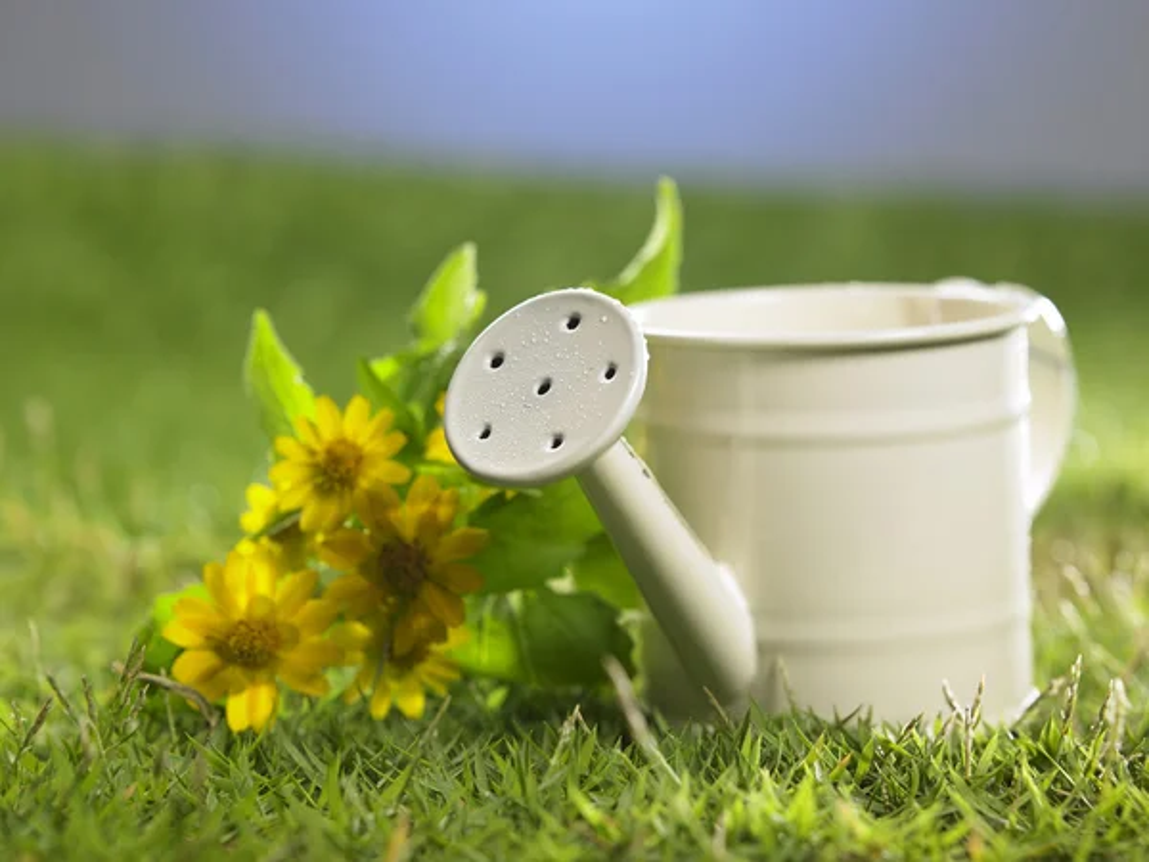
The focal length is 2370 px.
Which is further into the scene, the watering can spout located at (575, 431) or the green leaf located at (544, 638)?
The more distant is the green leaf.
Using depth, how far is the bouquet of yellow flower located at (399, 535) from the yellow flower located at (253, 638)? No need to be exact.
Just about 5cm.
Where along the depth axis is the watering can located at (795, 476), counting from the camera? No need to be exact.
61cm or so.
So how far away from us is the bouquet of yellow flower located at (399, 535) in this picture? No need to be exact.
62cm, roughly.
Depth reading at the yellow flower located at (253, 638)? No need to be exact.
I'd say 61cm.
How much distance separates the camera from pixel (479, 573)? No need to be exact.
Its depth is about 62cm.
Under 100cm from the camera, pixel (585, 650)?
yes
